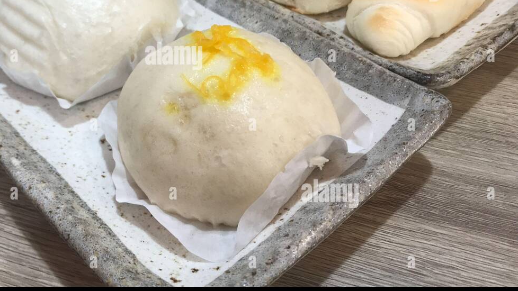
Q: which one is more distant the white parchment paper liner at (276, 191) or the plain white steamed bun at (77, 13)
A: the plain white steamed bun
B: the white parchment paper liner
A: A
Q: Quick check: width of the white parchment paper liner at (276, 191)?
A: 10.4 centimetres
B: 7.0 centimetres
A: A
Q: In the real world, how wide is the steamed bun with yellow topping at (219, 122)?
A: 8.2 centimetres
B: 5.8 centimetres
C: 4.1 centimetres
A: A
